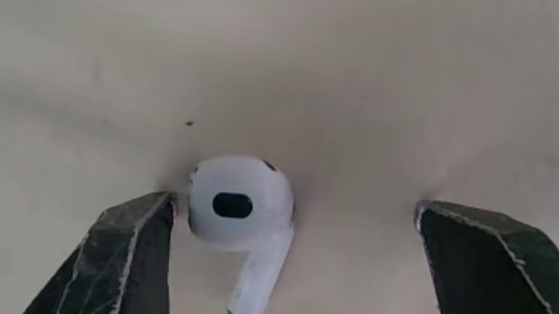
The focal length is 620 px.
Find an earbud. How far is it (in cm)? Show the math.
Position in the image: (239, 194)
Edges: (204, 240), (291, 240)
Size in pixels = 291 - 204 = 87 px
Physical size ≈ 1.5 cm
Distance = focal length * physical size / size in pixels = 620 * 1.5 / 87 = 10.7 cm
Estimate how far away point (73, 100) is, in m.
0.099
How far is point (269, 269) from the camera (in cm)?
10.6
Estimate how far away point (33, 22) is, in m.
0.095
